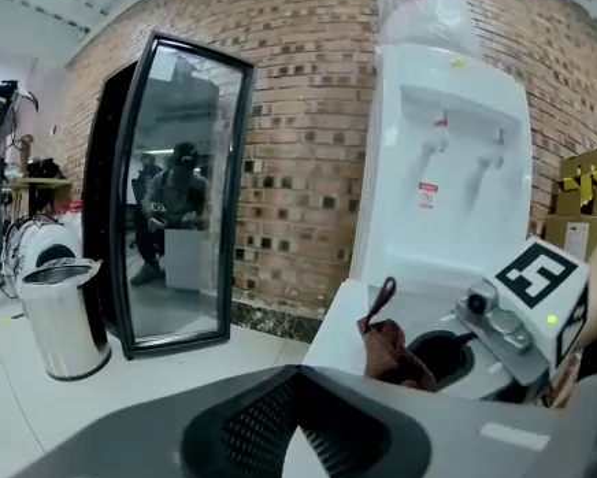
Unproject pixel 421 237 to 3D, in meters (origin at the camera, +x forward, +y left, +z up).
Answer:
(0.326, -0.210, 0.006)

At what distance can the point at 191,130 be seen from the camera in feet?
1.879

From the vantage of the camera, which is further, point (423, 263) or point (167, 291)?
point (167, 291)

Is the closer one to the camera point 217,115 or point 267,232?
point 217,115

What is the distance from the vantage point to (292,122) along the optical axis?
29.87 inches

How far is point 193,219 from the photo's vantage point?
0.621 metres

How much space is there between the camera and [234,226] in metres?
0.675

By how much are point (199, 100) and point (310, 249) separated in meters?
0.639

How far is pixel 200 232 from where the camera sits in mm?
640

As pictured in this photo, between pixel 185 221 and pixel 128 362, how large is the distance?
50.8 cm

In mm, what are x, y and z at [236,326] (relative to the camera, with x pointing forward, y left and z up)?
(828, 274, -380)

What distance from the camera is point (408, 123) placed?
0.316 m

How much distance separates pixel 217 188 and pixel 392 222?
0.553m

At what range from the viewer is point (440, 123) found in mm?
275

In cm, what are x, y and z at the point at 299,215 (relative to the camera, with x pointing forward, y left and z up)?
(77.5, -0.3, 8.8)

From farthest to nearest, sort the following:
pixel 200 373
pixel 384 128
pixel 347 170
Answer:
pixel 347 170 → pixel 200 373 → pixel 384 128

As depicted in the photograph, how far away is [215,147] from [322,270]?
570 mm

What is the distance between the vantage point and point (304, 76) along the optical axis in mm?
734

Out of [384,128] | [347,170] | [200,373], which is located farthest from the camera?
[347,170]

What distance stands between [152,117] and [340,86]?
65.3 centimetres

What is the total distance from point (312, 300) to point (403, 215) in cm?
54.6

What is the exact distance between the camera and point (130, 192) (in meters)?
0.483
